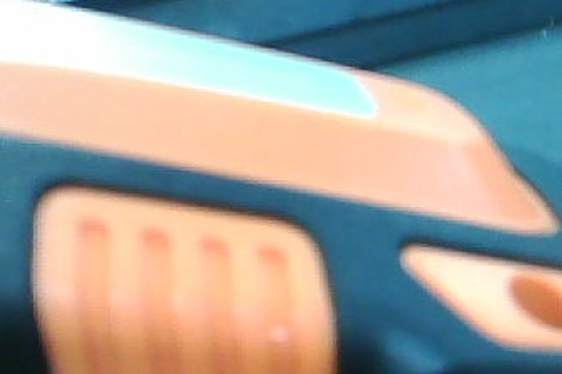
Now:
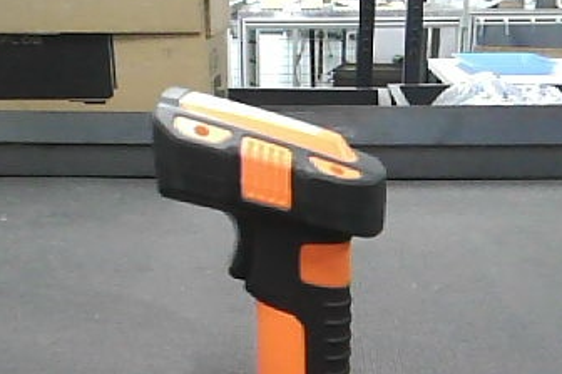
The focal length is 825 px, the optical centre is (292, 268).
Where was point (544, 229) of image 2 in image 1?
[548, 116]
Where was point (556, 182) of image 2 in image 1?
[523, 38]
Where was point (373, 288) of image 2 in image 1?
hidden
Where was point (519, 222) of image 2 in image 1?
[506, 113]
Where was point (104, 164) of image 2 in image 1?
out of view
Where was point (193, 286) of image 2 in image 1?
out of view
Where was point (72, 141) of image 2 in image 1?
out of view
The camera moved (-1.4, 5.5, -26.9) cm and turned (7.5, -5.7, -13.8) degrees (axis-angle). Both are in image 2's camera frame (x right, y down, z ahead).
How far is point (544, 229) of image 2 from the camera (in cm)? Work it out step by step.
Match in image 1: (548, 116)
Lens distortion: small
Without the rotation = (548, 116) rotated by (-7.5, 5.7, 13.8) degrees = (654, 298)
Shift in x = 654 - 544 = 110 px
Pixels from centre = 654 - 292 = 362 px
Depth = (focal length * move right - pixels from centre * move ahead) / shift = (825 * (-1.4) - 362 * (-26.9)) / 110 = (-1155 - (-9737.8)) / 110 = 8582.8 / 110 = 78.0 cm
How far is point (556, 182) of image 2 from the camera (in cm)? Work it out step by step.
Match in image 1: (523, 38)
Lens distortion: small
Without the rotation = (523, 38) rotated by (-7.5, 5.7, 13.8) degrees = (644, 216)
Shift in x = 644 - 556 = 88 px
Pixels from centre = 644 - 292 = 352 px
Depth = (focal length * move right - pixels from centre * move ahead) / shift = (825 * (-1.4) - 352 * (-26.9)) / 88 = (-1155 - (-9468.8)) / 88 = 8313.8 / 88 = 94.5 cm
